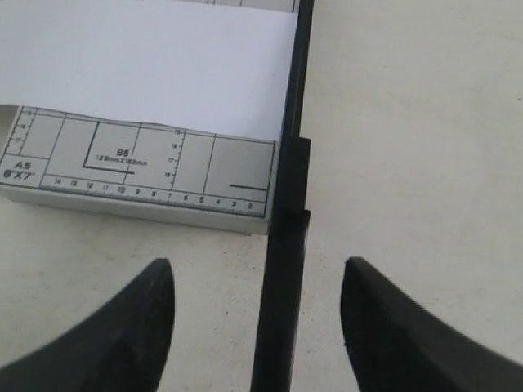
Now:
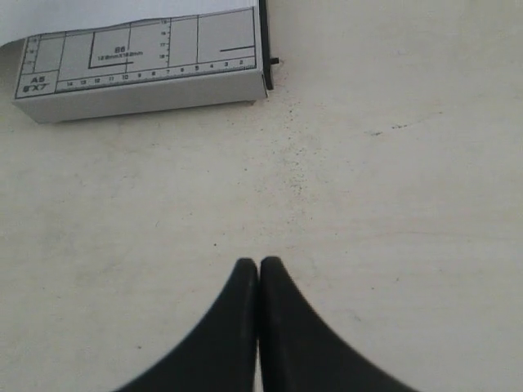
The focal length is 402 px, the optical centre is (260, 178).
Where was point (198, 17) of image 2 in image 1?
[215, 137]
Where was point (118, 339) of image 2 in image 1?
out of view
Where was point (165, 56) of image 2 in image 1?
[170, 176]
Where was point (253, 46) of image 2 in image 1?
[266, 190]
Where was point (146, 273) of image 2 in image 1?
out of view
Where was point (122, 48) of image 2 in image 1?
[126, 152]
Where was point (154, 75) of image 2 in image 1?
[153, 196]
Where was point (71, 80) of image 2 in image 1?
[60, 177]
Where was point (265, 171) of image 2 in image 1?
[247, 320]
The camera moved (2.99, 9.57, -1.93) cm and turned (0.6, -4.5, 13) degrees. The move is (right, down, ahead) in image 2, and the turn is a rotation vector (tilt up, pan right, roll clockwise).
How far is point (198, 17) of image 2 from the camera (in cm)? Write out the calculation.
Same point in image 1: (215, 137)
Lens distortion: small
With the camera's turn undone = (215, 137) rotated by (-0.6, 4.5, -13) degrees = (239, 149)
Disparity in y = 149 - 17 = 132 px
Pixels from centre = 149 - 178 = -29 px
Depth = (focal length * move down - pixels from centre * move ahead) / disparity = (402 * 9.57 - (-29) * (-1.93)) / 132 = (3847.14 - 55.97) / 132 = 3791.17 / 132 = 28.7 cm
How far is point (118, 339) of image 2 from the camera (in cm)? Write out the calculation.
Same point in image 1: out of view, so can't triangulate
Estimated depth: about 24.7 cm
